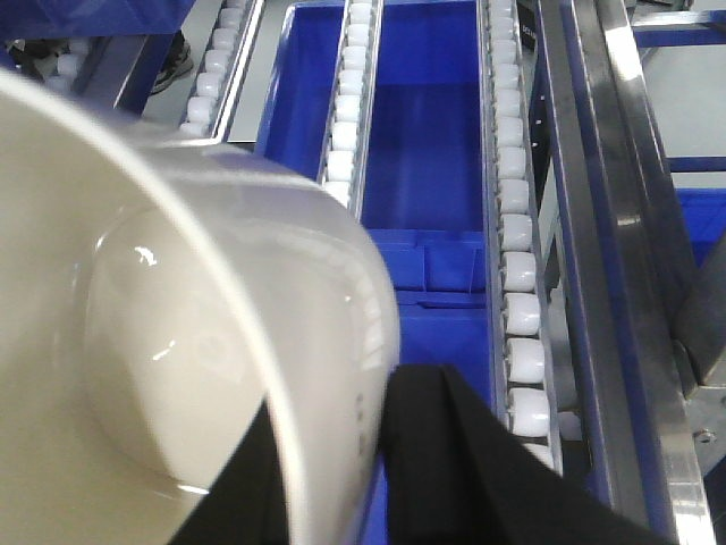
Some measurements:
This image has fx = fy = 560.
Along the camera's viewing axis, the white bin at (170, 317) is 16.6cm out.
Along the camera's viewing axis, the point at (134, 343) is 16.8cm out.
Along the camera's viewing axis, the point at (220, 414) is 16.6cm out.
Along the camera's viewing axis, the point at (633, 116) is 48.2cm out.
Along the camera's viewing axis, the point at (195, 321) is 16.4cm out.
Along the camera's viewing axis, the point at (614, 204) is 42.5cm out.
